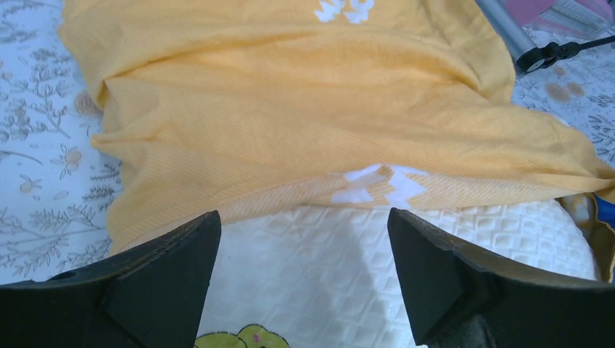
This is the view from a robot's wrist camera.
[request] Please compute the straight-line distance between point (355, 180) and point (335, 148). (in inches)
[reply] 1.2 in
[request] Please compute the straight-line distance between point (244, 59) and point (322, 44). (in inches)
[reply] 2.8 in
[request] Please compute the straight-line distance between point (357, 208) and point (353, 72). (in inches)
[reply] 5.3 in
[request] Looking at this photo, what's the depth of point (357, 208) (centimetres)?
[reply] 20.2 cm
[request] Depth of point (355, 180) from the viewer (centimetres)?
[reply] 20.6 cm
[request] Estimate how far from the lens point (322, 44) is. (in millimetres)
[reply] 278 mm
